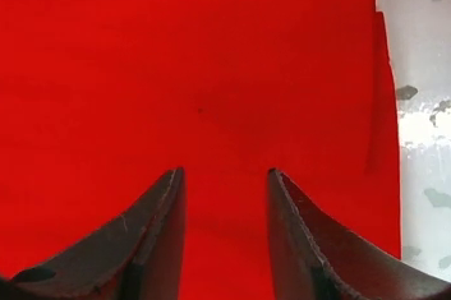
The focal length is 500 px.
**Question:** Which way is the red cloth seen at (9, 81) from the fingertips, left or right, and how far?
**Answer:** left: 10.3 cm

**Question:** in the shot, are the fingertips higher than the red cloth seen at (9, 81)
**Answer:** no

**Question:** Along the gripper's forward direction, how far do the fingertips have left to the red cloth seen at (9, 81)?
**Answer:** about 8.5 cm

